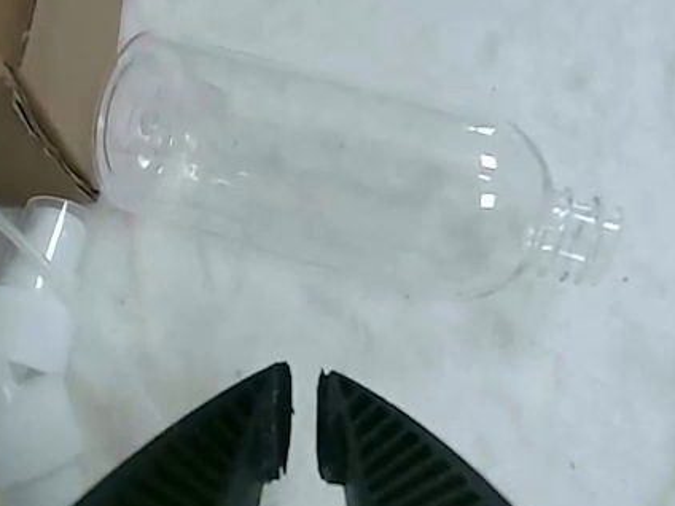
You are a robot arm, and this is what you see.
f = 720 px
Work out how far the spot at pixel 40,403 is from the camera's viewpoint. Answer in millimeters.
157 millimeters

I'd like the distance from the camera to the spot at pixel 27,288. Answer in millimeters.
170 millimeters

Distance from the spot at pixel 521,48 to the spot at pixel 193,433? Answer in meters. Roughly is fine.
0.14 meters

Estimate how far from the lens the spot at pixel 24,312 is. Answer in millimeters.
166 millimeters

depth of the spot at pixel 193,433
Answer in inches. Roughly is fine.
5 inches

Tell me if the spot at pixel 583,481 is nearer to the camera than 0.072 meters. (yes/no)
No

